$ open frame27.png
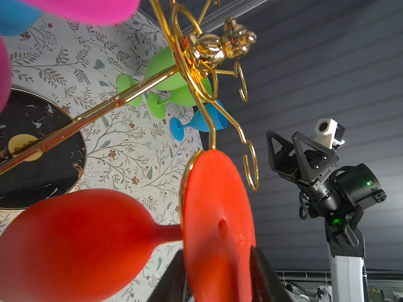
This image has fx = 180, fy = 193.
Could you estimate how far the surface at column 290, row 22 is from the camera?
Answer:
Around 628 millimetres.
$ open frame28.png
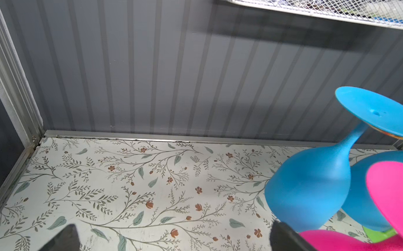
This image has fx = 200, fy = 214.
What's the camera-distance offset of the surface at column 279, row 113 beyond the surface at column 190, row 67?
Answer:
The surface at column 279, row 113 sits 144 millimetres further back.
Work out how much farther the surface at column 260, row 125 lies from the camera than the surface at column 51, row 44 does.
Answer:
Roughly 260 millimetres.
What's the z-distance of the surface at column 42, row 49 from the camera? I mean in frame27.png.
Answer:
I'd estimate 331 millimetres.
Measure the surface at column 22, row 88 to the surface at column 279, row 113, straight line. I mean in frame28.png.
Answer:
That's roughly 686 millimetres.
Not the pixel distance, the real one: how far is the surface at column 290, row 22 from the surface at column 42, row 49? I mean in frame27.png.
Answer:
Somewhere around 704 millimetres.
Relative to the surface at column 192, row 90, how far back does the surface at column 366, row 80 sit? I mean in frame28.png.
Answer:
79 millimetres farther.
